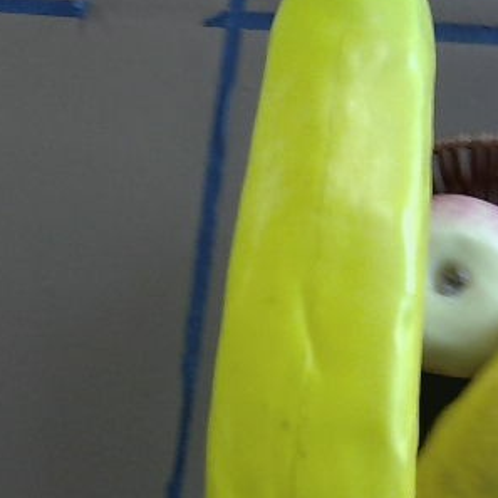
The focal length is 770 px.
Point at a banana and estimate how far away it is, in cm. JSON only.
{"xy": [314, 430], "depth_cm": 12.5}
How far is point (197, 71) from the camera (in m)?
0.430
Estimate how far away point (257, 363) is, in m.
0.132
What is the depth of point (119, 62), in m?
0.441
